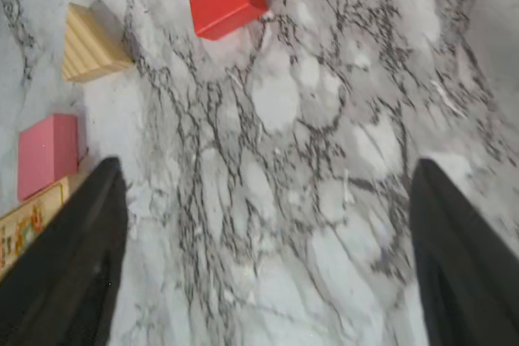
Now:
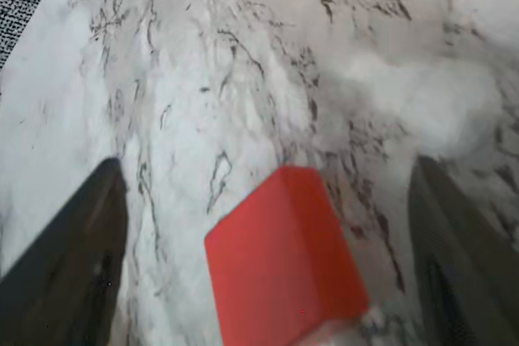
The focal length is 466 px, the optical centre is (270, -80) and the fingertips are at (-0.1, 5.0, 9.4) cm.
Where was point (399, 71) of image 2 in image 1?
out of view
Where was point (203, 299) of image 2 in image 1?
[177, 10]
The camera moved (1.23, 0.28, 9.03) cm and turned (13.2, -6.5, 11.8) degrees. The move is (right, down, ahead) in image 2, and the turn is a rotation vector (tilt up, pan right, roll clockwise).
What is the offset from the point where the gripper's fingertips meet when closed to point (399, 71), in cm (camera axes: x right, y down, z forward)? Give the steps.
Match in image 1: out of view, so can't triangulate
Depth by eye ≈ 11.5 cm
Right of the camera ≈ 3.2 cm
Down from the camera ≈ 3.5 cm
Offset = (right, down, depth) − fingertips = (3.2, 3.5, 11.5) − (-0.1, 5.0, 9.4) = (3.3, -1.5, 2.1) cm
Between the fingers? no
